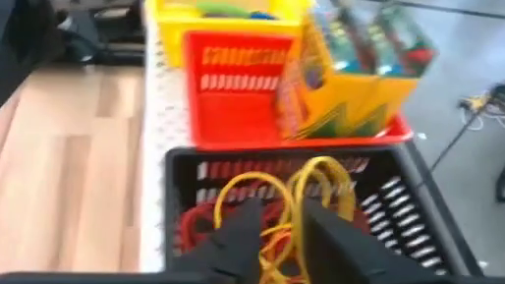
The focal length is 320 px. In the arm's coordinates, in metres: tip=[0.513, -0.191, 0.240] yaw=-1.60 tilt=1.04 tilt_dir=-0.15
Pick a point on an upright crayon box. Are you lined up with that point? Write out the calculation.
Upright crayon box: pixel (363, 70)
Going straight down, the gripper lands: below the picture
Gap right in the picture ≈ 0.052 m
Gap up in the picture ≈ 0.099 m
Picture right, in the arm's axes = (cos(yaw), sin(yaw)) = (cos(-1.60), sin(-1.60)) = (-0.029, -1.000)
Picture up, in the arm's axes = (-sin(yaw), cos(yaw)) = (1.000, -0.029)
Move = gap right × picture right + gap up × picture up = 0.052 × (-0.029, -1.000) + 0.099 × (1.000, -0.029) = (0.097, -0.055) m
Goal = tip + move = (0.513, -0.191) + (0.097, -0.055) = (0.610, -0.246) m
Distance to move = √(0.097² + (-0.055)²) = 0.112 m
Lined up (within 0.02 m)? 0.112 ≥ 0.02, so no
